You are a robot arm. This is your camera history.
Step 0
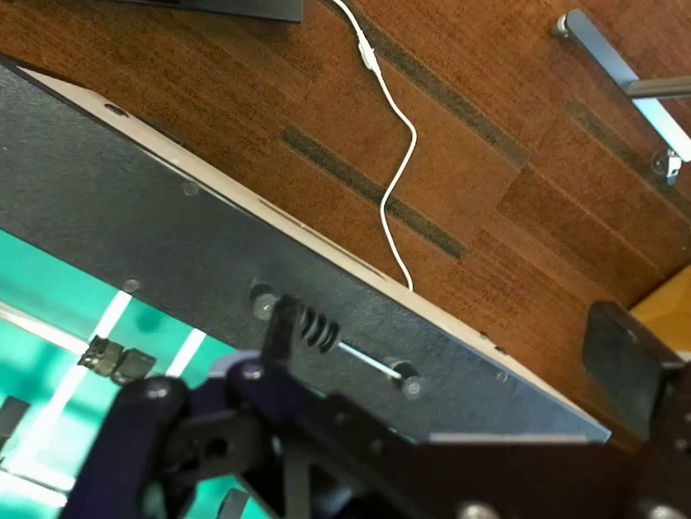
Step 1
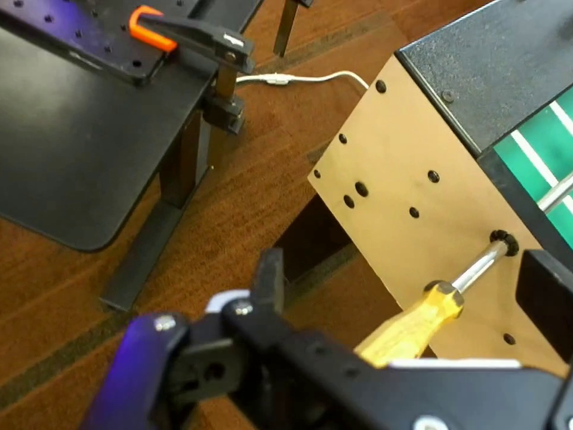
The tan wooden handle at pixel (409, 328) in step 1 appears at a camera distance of 1.1 ft.
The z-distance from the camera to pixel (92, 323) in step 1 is 3.5 ft.
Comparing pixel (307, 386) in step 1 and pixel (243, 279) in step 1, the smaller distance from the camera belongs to pixel (307, 386) in step 1.
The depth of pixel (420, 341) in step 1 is 1.1 ft.
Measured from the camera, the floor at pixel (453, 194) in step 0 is 5.2 ft away.
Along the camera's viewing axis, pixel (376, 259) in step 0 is 5.0 ft out.
